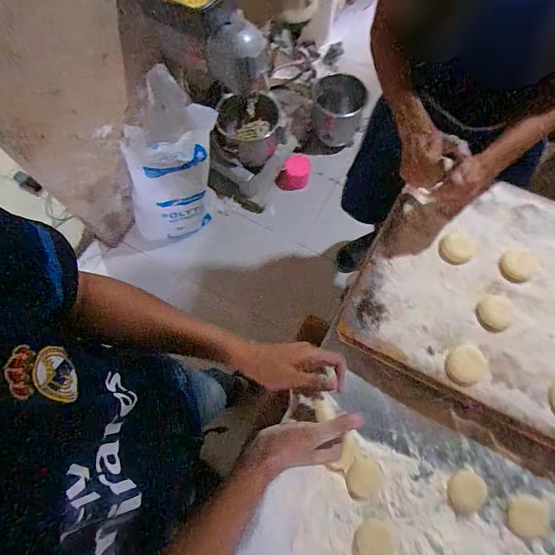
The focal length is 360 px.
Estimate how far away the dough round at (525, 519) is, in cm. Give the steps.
Opposite edges: (528, 494), (528, 539)
Physical size ≈ 7.2 cm
Apparent size = 539 - 494 = 45 px
Distance from the camera = focal length * physical size / apparent size = 360 * 7.2 / 45 = 57.6 cm
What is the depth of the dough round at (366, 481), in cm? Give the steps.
Opposite edges: (363, 457), (363, 500)
Physical size ≈ 7.3 cm
Apparent size = 500 - 457 = 43 px
Distance from the camera = focal length * physical size / apparent size = 360 * 7.3 / 43 = 61.1 cm
